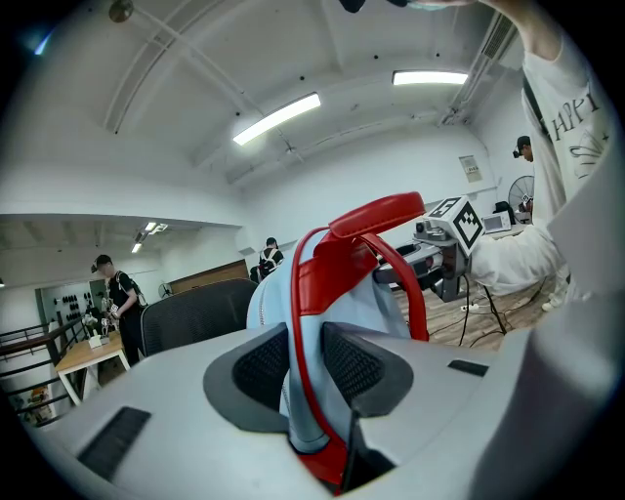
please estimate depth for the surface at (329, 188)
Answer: 9.1 ft or so.
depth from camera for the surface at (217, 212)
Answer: Maybe 8.3 ft.
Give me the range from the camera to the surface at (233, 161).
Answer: 8.3 ft.
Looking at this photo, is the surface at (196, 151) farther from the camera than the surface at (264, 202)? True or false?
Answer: false
